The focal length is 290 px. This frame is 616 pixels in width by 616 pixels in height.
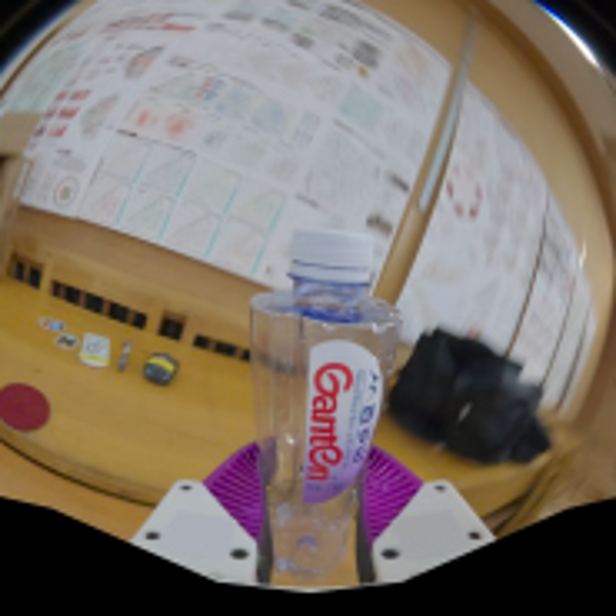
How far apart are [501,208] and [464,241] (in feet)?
1.057

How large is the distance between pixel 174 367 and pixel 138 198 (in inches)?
16.42

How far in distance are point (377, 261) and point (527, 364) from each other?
1.331 m

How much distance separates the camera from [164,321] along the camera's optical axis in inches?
25.62

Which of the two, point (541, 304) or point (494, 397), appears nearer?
point (494, 397)

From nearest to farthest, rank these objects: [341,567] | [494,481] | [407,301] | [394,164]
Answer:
[341,567], [494,481], [394,164], [407,301]

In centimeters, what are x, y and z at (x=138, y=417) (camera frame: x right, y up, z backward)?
(-22.6, -14.1, -31.7)

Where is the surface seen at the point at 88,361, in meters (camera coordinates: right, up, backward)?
(-0.353, -0.078, -0.361)

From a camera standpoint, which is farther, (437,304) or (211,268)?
(437,304)

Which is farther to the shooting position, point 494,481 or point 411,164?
point 411,164

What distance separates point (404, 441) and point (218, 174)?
76.1 cm

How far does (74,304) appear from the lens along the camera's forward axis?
0.561 meters

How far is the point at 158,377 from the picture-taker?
1.366 feet

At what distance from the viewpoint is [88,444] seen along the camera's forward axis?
219 millimetres

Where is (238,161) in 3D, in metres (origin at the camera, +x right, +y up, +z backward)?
(-0.167, 0.356, -0.627)

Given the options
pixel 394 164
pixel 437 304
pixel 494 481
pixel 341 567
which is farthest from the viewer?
pixel 437 304

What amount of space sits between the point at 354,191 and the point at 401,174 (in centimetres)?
18.2

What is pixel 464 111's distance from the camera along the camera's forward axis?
0.822 meters

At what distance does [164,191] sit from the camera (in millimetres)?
583

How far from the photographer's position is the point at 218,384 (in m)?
0.522

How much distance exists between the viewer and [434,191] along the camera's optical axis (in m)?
0.839

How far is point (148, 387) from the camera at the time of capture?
39.7 centimetres

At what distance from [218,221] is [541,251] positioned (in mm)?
1586
